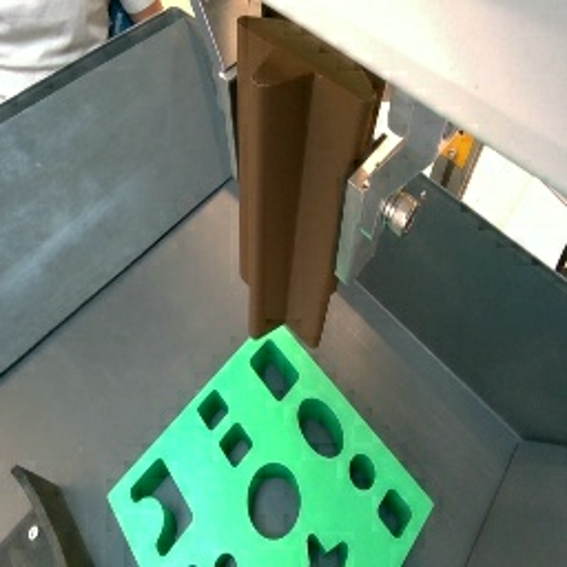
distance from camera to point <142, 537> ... 324 mm
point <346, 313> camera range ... 483 mm
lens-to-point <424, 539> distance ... 361 mm
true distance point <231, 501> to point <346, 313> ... 242 mm
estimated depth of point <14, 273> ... 451 mm
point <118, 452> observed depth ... 405 mm
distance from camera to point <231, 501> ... 336 mm
